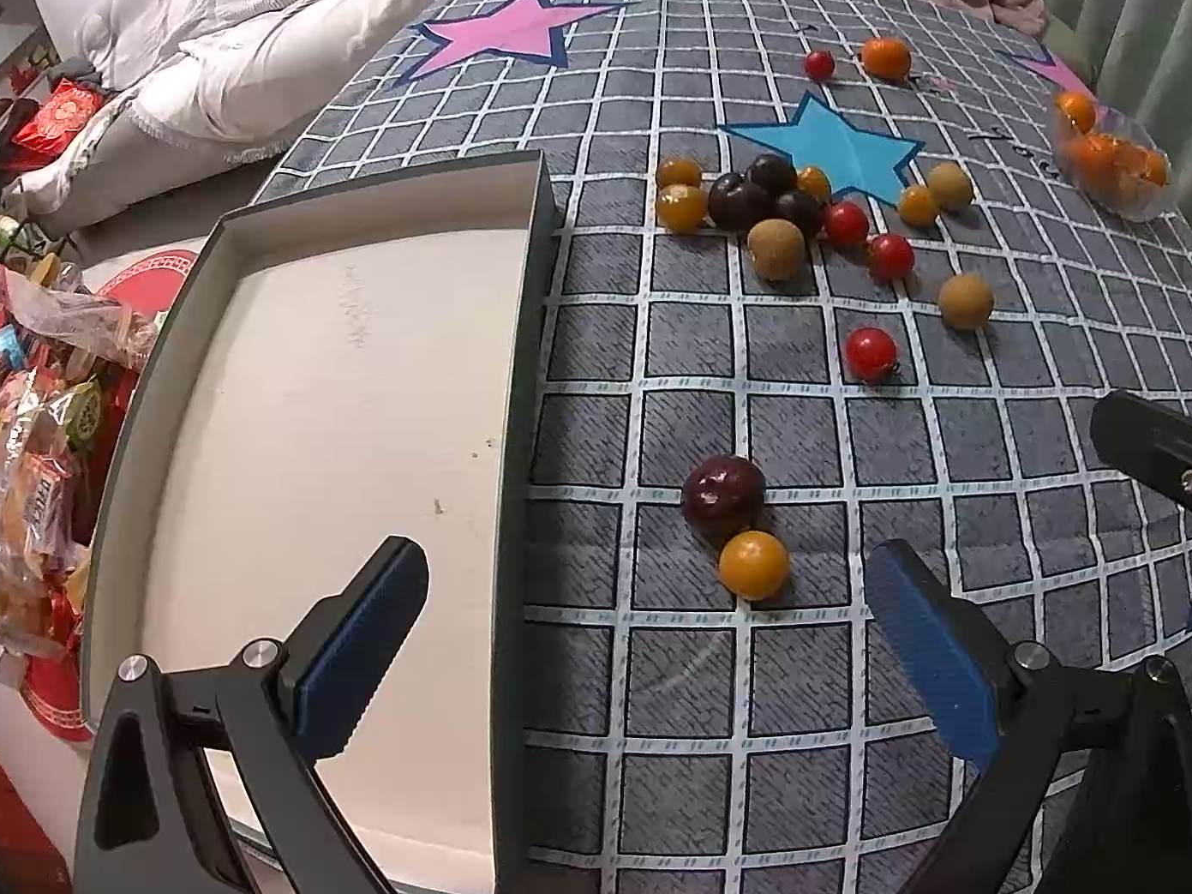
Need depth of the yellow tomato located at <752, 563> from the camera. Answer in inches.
5.8

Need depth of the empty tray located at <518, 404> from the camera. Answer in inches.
6.7

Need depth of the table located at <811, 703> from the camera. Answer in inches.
5.5

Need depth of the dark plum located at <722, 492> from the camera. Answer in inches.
6.2

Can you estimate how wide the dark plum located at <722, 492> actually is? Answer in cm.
2.7

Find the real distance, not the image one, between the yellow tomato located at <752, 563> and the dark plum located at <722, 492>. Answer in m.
0.024

